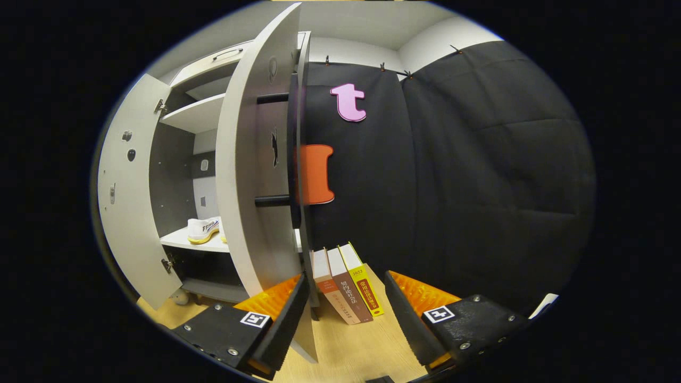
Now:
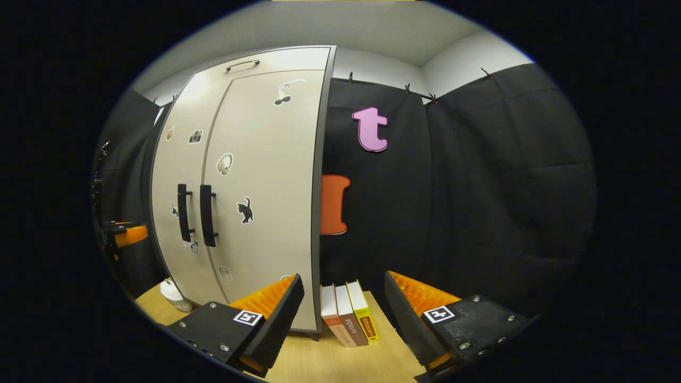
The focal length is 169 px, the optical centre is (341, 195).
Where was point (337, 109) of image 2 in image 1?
[315, 87]
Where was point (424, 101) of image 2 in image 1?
[400, 77]
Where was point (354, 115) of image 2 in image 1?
[332, 90]
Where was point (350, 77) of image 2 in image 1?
[326, 60]
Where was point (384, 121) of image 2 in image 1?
[361, 94]
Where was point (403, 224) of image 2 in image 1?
[391, 192]
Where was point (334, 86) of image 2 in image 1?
[311, 68]
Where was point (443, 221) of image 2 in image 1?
[431, 186]
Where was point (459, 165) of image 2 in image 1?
[440, 129]
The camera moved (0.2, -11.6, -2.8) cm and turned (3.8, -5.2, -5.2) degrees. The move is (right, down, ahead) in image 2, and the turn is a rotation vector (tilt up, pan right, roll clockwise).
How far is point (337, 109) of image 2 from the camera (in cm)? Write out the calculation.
Same point in image 1: (315, 87)
Lens distortion: too large to triangulate
Depth ≈ 85.6 cm
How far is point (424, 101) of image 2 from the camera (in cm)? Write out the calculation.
Same point in image 1: (400, 77)
Lens distortion: too large to triangulate
Depth ≈ 95.8 cm
